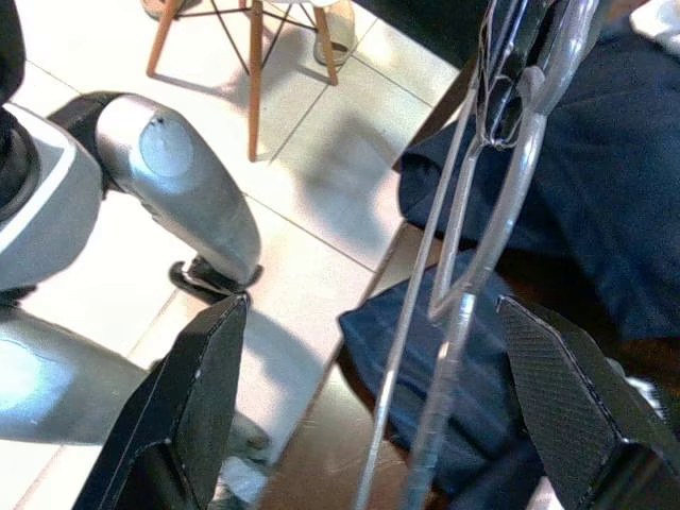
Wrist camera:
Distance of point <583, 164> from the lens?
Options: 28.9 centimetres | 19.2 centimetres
28.9 centimetres
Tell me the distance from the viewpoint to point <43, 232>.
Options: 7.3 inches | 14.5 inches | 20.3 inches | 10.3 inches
10.3 inches
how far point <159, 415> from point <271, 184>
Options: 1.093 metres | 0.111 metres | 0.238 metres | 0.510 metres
1.093 metres
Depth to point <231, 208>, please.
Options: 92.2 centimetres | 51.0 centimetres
51.0 centimetres
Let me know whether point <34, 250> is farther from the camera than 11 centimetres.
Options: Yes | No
Yes
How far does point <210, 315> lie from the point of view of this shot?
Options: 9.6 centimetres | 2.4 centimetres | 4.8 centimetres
9.6 centimetres
